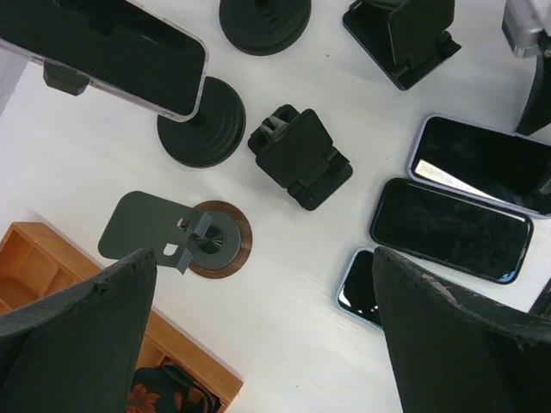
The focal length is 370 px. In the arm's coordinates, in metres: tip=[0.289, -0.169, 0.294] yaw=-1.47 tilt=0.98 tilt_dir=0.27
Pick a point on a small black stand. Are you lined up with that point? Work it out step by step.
Small black stand: pixel (199, 141)
Where the gripper would land if it went straight down: (329, 241)
Offset right in the picture ≈ -0.150 m
Offset up in the picture ≈ 0.121 m
Picture right, in the arm's axes = (cos(yaw), sin(yaw)) = (cos(-1.47), sin(-1.47)) = (0.101, -0.995)
Picture up, in the arm's axes = (-sin(yaw), cos(yaw)) = (0.995, 0.101)
Move = offset right × picture right + offset up × picture up = -0.150 × (0.101, -0.995) + 0.121 × (0.995, 0.101) = (0.105, 0.161) m
Goal = tip + move = (0.289, -0.169) + (0.105, 0.161) = (0.394, -0.008) m
Length of the move = √(0.105² + 0.161²) = 0.192 m
Lined up (within 0.02 m)? 0.192 ≥ 0.02, so no
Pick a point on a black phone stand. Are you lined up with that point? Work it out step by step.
Black phone stand: pixel (397, 27)
Where the gripper would land if it went straight down: (329, 241)
Offset right in the picture ≈ 0.074 m
Offset up in the picture ≈ 0.192 m
Picture right, in the arm's axes = (cos(yaw), sin(yaw)) = (cos(-1.47), sin(-1.47)) = (0.101, -0.995)
Picture up, in the arm's axes = (-sin(yaw), cos(yaw)) = (0.995, 0.101)
Move = offset right × picture right + offset up × picture up = 0.074 × (0.101, -0.995) + 0.192 × (0.995, 0.101) = (0.199, -0.054) m
Goal = tip + move = (0.289, -0.169) + (0.199, -0.054) = (0.488, -0.223) m
Length of the move = √(0.199² + (-0.054)²) = 0.206 m
Lined up (within 0.02 m)? 0.206 ≥ 0.02, so no
